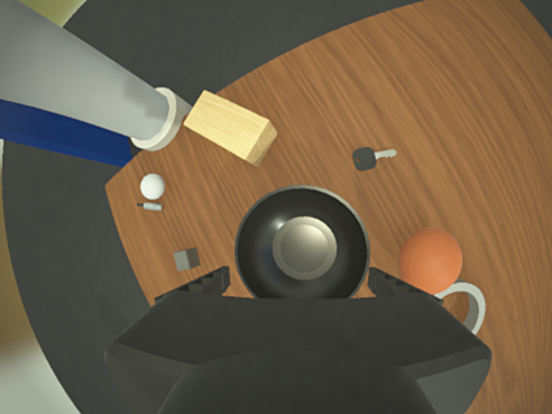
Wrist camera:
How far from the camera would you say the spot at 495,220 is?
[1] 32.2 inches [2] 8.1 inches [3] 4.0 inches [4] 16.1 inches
[2]
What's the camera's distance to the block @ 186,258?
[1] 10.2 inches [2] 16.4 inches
[1]
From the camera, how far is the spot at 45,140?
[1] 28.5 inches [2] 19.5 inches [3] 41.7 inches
[1]
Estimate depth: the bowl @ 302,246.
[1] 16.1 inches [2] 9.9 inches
[2]
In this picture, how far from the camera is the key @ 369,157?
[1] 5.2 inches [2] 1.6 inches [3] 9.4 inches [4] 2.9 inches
[3]
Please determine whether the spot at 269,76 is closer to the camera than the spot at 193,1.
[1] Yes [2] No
[1]
